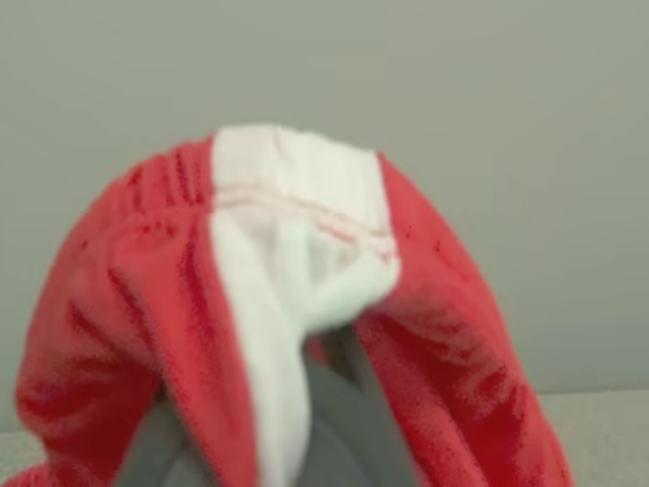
Please tell me whether point x=131, y=136 or point x=603, y=180 is farther from the camera. Return JSON.
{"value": "point x=603, y=180"}
Does point x=549, y=142 lie beyond 40 inches of the camera? Return JSON.
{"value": false}
Find the distance between point x=93, y=156 and the camera. Measure in inches. Return JSON.
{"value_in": 22.3}
Tell me which of point x=347, y=75 and point x=141, y=63 is more distant from the lens. Return JSON.
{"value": "point x=347, y=75"}
What depth would a depth sensor at the camera report for point x=101, y=154? Measure in inches. Return JSON.
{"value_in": 22.3}
what is distance between point x=603, y=180 and point x=131, y=136
Measure in inches. Return JSON.
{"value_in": 20.8}
